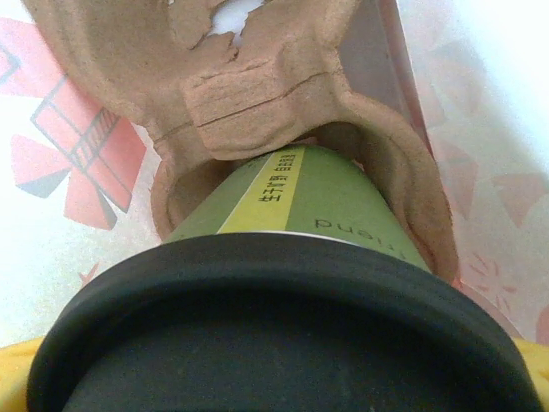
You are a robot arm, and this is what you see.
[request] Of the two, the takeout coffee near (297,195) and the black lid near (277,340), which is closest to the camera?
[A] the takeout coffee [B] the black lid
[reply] B
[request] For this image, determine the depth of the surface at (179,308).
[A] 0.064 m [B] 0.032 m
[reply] A
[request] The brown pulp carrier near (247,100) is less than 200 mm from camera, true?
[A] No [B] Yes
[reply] B
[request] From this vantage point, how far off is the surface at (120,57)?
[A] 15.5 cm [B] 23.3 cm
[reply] A
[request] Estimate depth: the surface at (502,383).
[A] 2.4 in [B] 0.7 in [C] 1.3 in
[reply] A
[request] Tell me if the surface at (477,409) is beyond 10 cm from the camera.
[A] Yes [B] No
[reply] B
